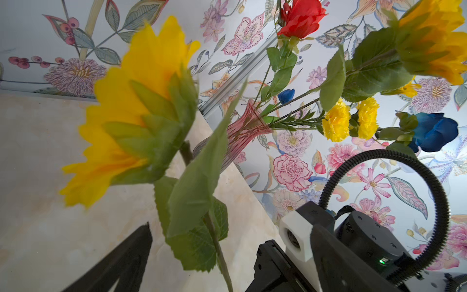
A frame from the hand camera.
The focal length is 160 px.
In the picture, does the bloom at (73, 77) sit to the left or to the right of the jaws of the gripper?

left

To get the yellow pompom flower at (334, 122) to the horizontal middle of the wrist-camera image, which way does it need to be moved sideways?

left

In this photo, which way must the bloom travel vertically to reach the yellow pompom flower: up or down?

down

